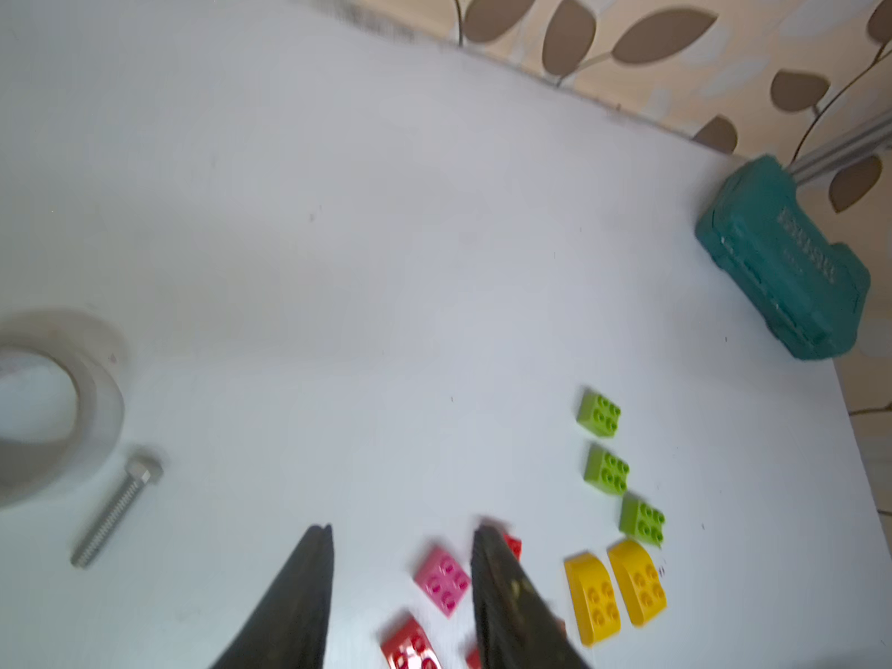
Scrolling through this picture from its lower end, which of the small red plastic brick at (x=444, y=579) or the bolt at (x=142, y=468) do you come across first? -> the small red plastic brick
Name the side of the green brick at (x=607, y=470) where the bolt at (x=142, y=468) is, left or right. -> left
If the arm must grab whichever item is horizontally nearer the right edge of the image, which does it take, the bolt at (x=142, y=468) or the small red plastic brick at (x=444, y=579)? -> the small red plastic brick
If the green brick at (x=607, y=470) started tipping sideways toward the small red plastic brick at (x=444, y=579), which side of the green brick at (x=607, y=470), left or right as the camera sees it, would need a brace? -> left
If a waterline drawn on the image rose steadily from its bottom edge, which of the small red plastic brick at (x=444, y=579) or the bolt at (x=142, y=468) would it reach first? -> the small red plastic brick
